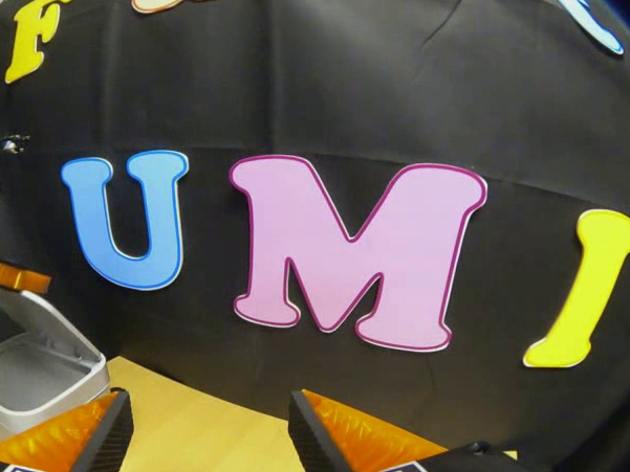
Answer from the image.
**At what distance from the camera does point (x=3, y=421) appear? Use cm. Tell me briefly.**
The camera is 21.9 cm from point (x=3, y=421).

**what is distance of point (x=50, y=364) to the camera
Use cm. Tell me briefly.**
The camera is 40.8 cm from point (x=50, y=364).

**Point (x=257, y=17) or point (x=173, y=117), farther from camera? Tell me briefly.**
Point (x=173, y=117).

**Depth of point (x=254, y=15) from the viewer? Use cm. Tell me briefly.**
Somewhere near 43.3 cm.

